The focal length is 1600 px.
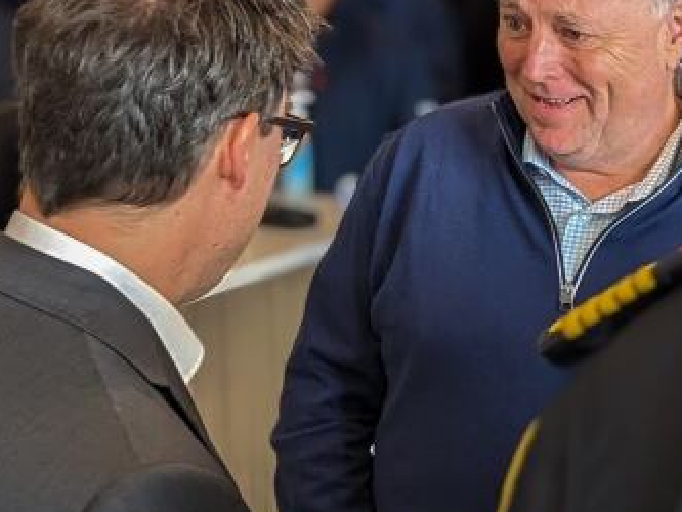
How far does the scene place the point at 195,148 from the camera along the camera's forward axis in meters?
1.28

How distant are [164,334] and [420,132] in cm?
54

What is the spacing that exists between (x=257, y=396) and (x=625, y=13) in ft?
4.22

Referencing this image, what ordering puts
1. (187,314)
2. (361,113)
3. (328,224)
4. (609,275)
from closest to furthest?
1. (609,275)
2. (187,314)
3. (328,224)
4. (361,113)

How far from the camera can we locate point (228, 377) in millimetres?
2725

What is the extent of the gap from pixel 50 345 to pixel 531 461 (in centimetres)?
49

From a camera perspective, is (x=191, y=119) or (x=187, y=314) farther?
(x=187, y=314)

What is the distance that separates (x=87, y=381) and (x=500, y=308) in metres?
0.57

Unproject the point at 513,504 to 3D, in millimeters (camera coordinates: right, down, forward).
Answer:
(89, 128, 829)

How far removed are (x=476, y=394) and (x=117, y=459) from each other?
23.4 inches

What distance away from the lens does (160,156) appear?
126 centimetres

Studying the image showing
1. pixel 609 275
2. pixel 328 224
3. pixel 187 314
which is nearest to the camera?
pixel 609 275

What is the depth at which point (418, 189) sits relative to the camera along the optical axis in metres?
1.69

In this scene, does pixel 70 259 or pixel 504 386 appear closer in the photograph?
pixel 70 259

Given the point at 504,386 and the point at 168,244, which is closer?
the point at 168,244

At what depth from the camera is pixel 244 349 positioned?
9.28 ft

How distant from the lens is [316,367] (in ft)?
5.84

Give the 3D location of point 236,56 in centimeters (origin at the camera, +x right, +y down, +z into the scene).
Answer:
(-8, -16, 128)

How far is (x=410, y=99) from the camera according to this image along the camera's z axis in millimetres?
4787

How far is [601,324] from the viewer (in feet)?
2.81

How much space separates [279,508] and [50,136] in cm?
70

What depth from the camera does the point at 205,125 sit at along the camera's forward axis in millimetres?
1271

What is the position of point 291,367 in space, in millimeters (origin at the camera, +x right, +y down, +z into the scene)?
(-55, 125, 1811)
